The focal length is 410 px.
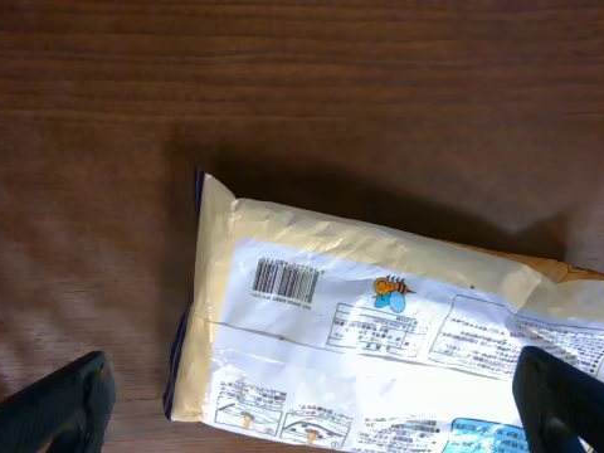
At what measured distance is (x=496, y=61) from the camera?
0.172 m

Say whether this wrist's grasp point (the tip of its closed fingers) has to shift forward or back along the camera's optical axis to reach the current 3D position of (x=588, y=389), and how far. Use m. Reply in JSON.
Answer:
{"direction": "back", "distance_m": 0.025}

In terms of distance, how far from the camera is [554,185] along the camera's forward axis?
0.188 metres

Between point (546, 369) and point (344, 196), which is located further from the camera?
point (344, 196)

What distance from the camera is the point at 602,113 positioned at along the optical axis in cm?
17.8

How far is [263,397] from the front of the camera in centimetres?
18.3

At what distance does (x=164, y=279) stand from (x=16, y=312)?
0.257 ft

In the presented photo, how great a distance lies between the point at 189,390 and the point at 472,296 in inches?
5.06

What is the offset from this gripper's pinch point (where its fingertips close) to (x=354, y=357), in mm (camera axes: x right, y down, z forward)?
(20, 24, 83)

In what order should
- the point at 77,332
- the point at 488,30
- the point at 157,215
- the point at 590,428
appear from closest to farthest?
the point at 590,428 → the point at 488,30 → the point at 157,215 → the point at 77,332

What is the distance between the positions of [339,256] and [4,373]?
0.638ft

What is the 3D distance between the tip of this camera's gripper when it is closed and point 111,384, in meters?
0.048

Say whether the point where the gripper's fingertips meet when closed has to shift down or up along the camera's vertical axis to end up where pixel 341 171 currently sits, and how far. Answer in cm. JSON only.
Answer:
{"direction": "up", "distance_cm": 5.9}

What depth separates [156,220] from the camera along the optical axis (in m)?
0.195

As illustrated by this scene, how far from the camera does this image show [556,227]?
0.640 feet

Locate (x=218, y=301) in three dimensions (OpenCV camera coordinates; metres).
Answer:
(-0.034, 0.031, 0.169)

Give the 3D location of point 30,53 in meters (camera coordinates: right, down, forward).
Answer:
(-0.112, -0.072, 0.172)

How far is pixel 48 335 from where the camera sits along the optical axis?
0.215 meters

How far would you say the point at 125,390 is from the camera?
8.87 inches

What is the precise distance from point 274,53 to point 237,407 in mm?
156

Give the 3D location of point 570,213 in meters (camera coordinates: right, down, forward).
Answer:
(0.131, -0.006, 0.193)

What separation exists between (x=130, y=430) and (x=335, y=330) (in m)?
0.147

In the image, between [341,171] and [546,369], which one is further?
[341,171]

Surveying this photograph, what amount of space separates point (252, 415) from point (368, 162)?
12.7 cm

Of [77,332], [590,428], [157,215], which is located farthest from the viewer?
[77,332]

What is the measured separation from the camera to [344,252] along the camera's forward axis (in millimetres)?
165

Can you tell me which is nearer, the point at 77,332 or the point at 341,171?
the point at 341,171
